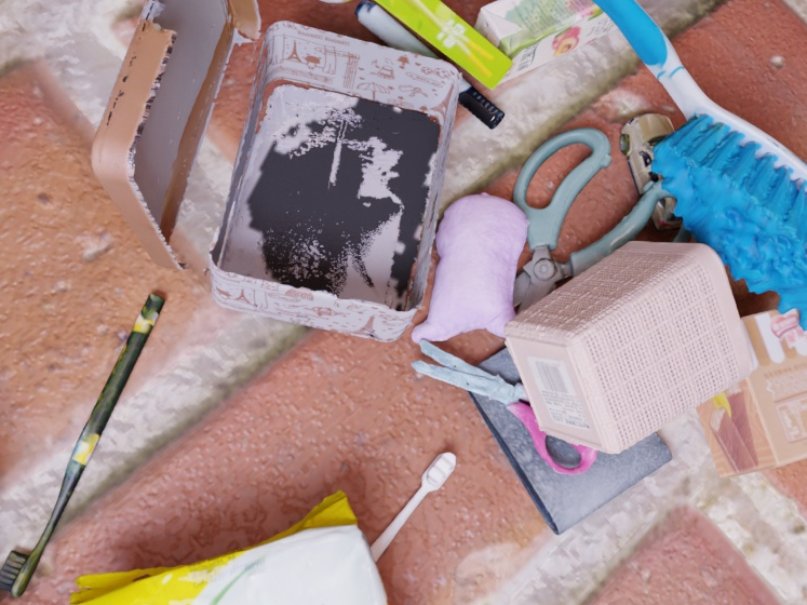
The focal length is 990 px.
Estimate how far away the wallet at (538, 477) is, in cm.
64.8
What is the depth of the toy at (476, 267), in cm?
65.2
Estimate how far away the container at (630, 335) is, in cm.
59.3
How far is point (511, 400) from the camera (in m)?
0.624
